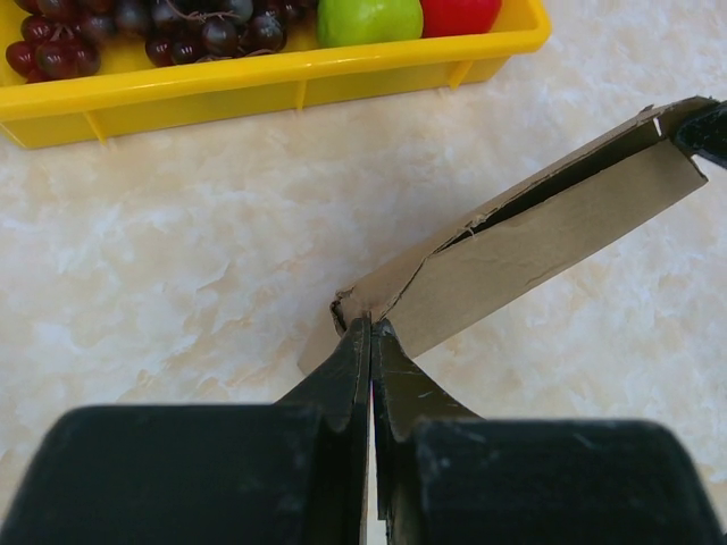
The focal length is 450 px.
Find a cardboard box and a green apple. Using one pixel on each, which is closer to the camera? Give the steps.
Cardboard box: pixel (582, 203), depth ≈ 18.6 cm
Green apple: pixel (347, 22), depth ≈ 27.8 cm
Compare the depths: 18.6 < 27.8
Closer: cardboard box
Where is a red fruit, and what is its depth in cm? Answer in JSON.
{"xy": [21, 51], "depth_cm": 25.6}
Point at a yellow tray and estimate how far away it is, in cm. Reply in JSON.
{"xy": [134, 97], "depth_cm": 23.0}
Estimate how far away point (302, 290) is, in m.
0.286
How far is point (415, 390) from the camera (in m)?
0.087
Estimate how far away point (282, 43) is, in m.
0.300
